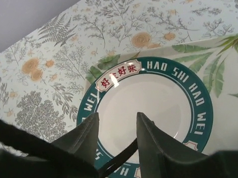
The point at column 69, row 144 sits 8.4 cm from the camera.
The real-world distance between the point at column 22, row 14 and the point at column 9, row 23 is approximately 4.1 cm.
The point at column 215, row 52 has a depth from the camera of 32.8 cm.
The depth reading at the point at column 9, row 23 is 52.2 cm.
